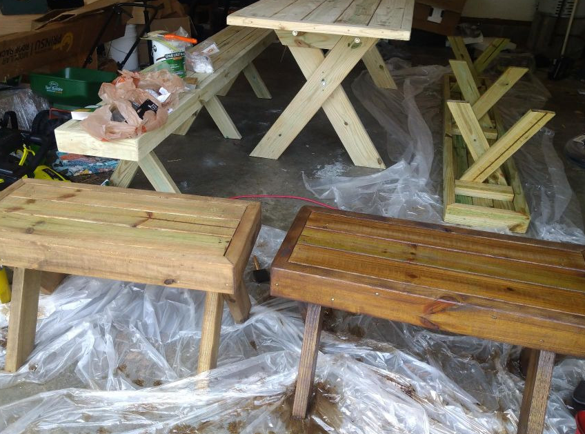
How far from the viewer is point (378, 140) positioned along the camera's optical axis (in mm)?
3526

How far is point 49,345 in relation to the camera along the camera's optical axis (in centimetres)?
171

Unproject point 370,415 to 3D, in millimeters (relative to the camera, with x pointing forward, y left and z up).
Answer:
(1493, -228, -584)

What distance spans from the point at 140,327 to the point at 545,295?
4.28ft

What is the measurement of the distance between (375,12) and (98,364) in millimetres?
2245

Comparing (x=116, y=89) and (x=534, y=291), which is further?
(x=116, y=89)

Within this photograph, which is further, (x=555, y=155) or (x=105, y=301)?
(x=555, y=155)

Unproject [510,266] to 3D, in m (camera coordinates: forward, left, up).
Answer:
(1.44, -0.61, -0.14)

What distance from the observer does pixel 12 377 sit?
5.24 ft

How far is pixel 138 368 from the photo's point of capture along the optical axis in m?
1.65

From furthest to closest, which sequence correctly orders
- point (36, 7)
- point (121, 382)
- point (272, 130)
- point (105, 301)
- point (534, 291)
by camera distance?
point (36, 7)
point (272, 130)
point (105, 301)
point (121, 382)
point (534, 291)

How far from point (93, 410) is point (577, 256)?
4.94 feet

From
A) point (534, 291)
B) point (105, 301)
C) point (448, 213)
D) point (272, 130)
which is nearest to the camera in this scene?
point (534, 291)

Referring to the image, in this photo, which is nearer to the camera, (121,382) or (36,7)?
(121,382)

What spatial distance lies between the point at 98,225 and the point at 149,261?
24cm

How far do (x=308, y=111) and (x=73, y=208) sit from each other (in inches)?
67.0

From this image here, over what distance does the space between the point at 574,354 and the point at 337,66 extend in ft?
6.62

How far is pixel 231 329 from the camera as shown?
1.81m

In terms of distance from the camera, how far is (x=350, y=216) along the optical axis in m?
1.66

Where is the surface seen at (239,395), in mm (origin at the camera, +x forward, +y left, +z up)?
(1530, 163, -540)

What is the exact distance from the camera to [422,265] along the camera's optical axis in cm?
140

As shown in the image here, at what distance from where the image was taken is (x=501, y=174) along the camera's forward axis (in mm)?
2865

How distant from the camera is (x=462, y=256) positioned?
1473 millimetres
